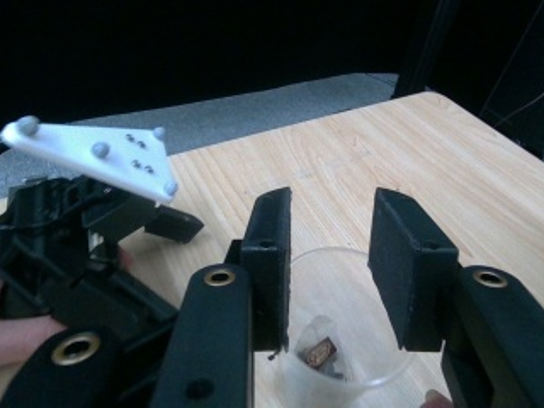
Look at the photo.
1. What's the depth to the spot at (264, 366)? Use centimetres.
23.8
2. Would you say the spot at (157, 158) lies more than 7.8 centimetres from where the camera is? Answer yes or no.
yes
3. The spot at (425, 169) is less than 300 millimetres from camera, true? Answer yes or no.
no
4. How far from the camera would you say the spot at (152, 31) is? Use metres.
1.158
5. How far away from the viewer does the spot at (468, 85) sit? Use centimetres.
143.6
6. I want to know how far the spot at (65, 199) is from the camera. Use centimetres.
18.0
